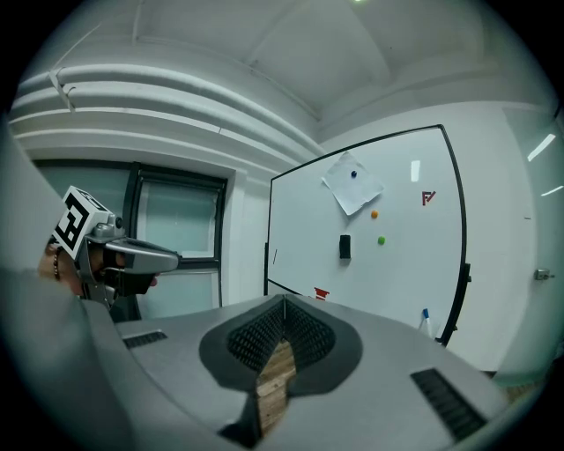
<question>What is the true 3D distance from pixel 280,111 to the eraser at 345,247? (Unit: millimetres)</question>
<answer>Around 1882 millimetres.</answer>
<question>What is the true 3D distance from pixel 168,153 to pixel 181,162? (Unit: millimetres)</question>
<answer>Around 142 millimetres.</answer>
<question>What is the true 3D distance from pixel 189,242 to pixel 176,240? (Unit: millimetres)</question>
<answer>Around 120 millimetres.</answer>
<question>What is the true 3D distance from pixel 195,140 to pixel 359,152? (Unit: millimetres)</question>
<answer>Around 1253 millimetres.</answer>
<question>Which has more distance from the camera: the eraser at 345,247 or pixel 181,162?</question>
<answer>Pixel 181,162, by depth.</answer>
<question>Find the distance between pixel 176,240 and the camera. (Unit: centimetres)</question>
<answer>It's about 105.6 centimetres away.</answer>
